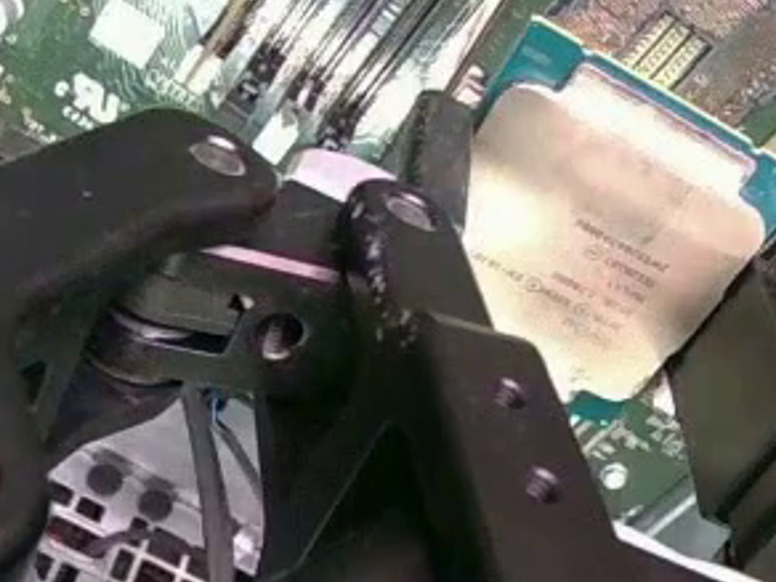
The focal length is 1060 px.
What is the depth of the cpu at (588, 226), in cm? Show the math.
Real size: about 4.1 cm
Edges: (471, 156), (716, 304)
Size in the image = sqrt((716 - 471)^2 + (304 - 156)^2) = 286 px
Depth = focal length * real size / size in the image = 1060 * 4.1 / 286 = 15.2 cm
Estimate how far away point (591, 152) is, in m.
0.138
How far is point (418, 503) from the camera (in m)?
0.081
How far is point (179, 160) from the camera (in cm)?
10.0
